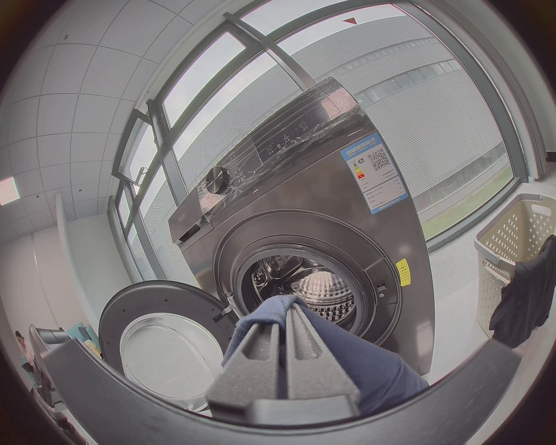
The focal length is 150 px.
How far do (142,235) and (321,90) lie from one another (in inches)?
122.16

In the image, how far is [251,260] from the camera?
32.9 cm

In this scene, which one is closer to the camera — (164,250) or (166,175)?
(166,175)

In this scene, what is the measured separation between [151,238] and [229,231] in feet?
8.760

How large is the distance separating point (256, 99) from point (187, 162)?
96.9 centimetres

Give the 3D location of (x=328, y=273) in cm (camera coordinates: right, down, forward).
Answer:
(20.1, 21.2, 58.2)

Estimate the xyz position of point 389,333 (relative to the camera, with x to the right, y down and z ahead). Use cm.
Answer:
(24.5, 24.7, 23.6)

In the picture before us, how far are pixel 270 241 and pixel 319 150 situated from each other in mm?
194

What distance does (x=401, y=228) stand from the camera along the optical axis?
0.653 feet

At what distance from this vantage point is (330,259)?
262mm

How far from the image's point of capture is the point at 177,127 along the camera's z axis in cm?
133.6

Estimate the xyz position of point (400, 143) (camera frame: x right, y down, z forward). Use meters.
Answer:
(0.764, -0.494, 0.713)

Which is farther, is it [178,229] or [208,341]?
[178,229]

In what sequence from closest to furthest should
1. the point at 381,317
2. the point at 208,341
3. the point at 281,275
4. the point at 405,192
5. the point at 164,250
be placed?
the point at 405,192
the point at 381,317
the point at 208,341
the point at 281,275
the point at 164,250

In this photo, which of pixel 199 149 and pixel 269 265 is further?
pixel 199 149

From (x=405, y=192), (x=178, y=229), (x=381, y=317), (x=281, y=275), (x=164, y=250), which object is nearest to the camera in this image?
(x=405, y=192)

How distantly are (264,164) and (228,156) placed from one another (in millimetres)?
95

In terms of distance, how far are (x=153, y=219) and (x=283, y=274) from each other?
2296 mm

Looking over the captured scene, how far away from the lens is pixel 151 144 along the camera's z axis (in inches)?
56.83

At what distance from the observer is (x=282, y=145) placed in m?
0.234

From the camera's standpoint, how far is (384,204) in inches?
7.96

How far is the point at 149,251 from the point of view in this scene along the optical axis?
2045 millimetres

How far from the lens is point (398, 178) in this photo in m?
0.186
